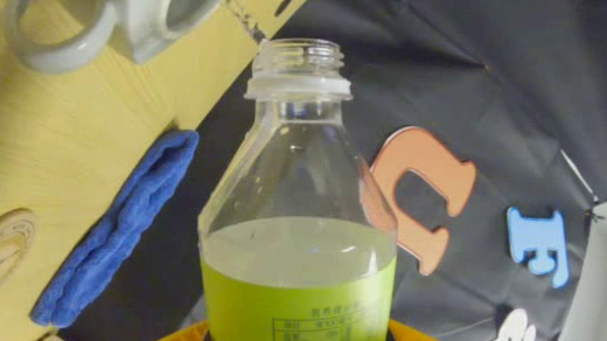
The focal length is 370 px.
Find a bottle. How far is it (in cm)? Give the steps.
Position in the image: (294, 221)
Edge pixels: (202, 264), (395, 255)
Span in the image = √((395 − 202)² + (264 − 255)²) = 193 px
Real span ≈ 5.4 cm
Depth = focal length × real span ÷ span in the image = 370 × 5.4 ÷ 193 = 10.4 cm
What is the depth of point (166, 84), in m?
0.401
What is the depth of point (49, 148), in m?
0.247
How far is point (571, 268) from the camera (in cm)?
110.8
